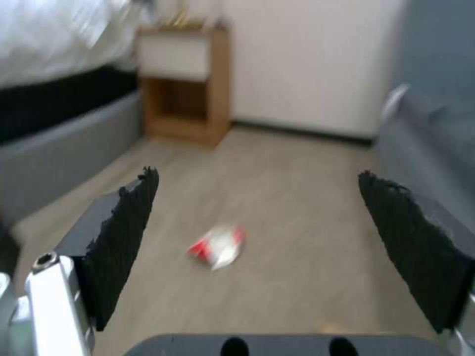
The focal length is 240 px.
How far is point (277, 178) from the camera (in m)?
1.061
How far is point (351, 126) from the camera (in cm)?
131.5
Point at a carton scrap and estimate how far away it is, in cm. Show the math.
Position in the image: (217, 245)
Edges: (203, 261), (240, 229)
Apparent size = sqrt((240 - 203)**2 + (261 - 229)**2) = 49 px
True size ~ 14.1 cm
Depth = focal length * true size / apparent size = 240 * 14.1 / 49 = 69.1 cm
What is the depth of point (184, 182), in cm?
101.4
